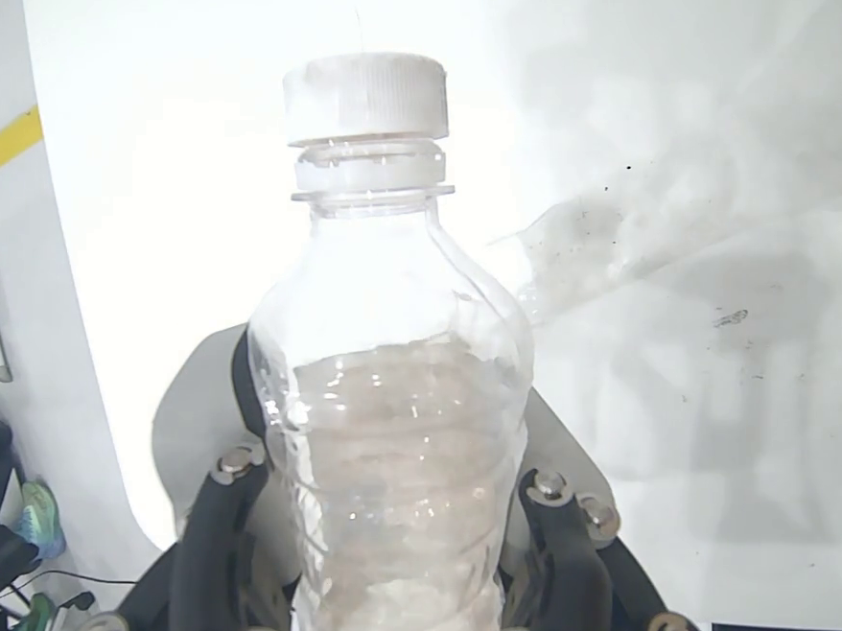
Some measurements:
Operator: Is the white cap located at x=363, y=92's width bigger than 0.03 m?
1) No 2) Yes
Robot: 1
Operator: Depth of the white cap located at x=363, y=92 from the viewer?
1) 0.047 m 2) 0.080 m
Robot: 2
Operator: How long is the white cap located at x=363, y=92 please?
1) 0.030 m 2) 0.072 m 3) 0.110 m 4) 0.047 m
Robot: 1
